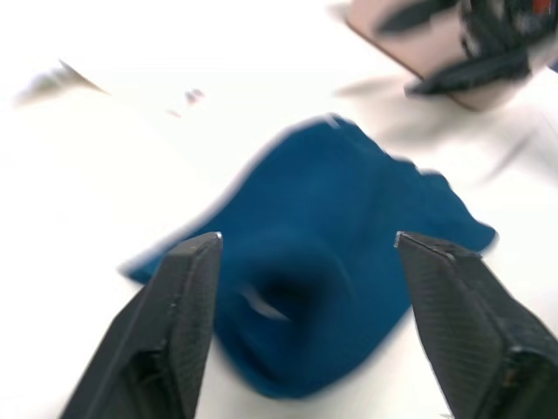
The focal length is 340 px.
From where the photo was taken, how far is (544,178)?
31.5cm

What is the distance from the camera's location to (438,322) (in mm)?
75

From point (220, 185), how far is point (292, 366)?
110mm

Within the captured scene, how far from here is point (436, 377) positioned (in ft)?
0.249

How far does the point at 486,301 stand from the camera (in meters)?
0.061

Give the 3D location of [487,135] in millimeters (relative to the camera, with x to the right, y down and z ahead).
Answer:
(212, -73, 345)

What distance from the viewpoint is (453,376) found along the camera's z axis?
2.69 inches

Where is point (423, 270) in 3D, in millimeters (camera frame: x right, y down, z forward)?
(35, 15, 83)

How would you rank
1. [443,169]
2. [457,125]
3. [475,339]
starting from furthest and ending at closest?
1. [457,125]
2. [443,169]
3. [475,339]

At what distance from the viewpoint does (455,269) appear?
0.069 meters

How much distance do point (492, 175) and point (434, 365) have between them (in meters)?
0.272

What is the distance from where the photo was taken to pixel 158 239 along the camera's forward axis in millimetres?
174

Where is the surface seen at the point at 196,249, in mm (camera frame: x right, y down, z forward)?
(-18, 9, 79)

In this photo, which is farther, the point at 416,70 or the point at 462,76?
the point at 416,70

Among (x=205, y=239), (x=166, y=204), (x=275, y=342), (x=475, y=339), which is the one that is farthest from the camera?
(x=166, y=204)

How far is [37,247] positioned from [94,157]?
0.063 m

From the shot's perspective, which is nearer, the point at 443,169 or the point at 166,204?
the point at 166,204

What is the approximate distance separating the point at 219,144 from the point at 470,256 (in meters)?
0.186

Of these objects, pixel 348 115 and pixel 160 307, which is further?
pixel 348 115

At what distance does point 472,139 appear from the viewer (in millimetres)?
330

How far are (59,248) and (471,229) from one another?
0.808 feet

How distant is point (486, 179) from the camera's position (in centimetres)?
28.9

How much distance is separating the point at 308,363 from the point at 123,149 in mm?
159
